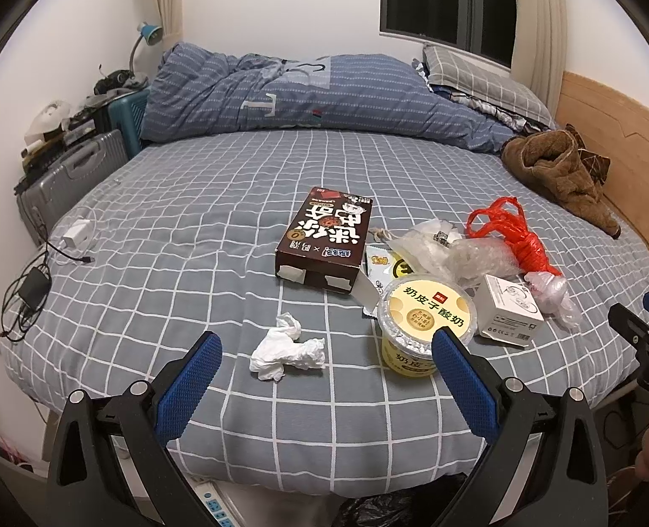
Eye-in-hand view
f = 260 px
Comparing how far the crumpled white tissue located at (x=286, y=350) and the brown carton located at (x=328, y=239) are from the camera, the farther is the brown carton.
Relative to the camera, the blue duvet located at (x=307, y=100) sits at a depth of 750 millimetres.
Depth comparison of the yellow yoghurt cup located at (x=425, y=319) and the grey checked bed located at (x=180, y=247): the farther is the grey checked bed.
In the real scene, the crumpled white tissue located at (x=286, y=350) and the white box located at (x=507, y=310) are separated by 217 millimetres, point to point.
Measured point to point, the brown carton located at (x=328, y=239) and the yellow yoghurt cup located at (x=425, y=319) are 141 millimetres apart.
